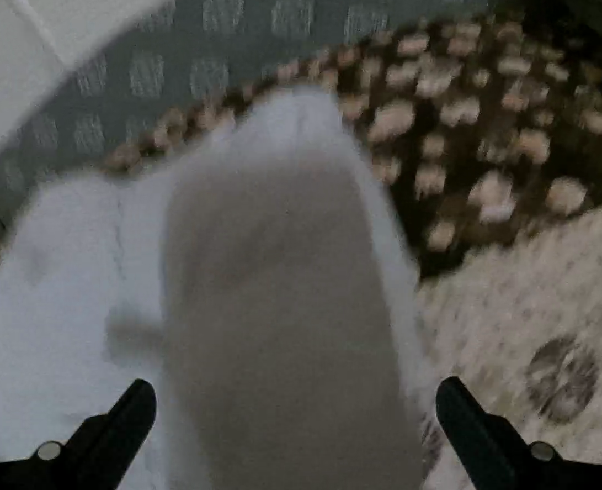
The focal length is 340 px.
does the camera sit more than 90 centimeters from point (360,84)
no
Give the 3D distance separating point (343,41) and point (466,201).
I get 41.3 centimeters.
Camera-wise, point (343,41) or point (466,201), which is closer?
Pretty sure it's point (466,201).
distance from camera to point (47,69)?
Close to 70.7 centimeters.
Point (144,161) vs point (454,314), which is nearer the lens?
Point (454,314) is nearer the lens.
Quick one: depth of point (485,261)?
Estimated at 20.2 centimeters.
